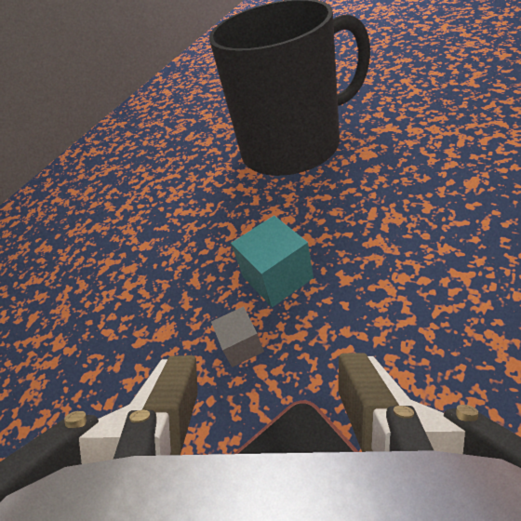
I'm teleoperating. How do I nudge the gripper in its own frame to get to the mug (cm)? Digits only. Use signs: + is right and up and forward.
[1.7, 13.1, 16.3]
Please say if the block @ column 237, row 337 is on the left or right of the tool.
left
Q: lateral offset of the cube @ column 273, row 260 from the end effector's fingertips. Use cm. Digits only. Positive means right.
0.6
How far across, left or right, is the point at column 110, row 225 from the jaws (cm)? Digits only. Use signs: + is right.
-12.5
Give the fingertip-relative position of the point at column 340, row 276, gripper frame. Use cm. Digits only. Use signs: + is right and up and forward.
[4.8, 0.6, 11.7]
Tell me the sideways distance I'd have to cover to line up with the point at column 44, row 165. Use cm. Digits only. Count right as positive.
-22.7
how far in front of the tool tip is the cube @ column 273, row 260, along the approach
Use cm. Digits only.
9.6
